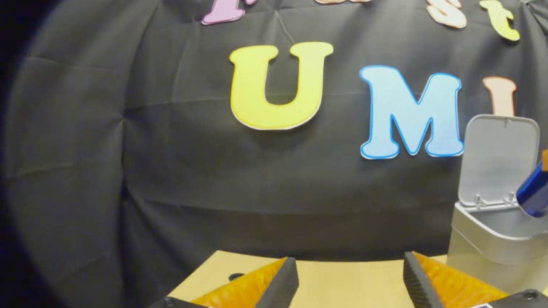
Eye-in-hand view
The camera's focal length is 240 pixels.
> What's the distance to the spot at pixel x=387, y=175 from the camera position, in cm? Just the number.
64.3
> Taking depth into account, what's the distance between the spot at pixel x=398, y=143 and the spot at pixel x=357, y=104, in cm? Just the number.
18.9
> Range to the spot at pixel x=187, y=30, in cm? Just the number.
87.4
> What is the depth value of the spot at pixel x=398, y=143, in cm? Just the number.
63.6
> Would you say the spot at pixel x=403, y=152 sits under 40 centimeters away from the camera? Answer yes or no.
No.
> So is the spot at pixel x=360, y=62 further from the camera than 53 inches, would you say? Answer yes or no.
No.
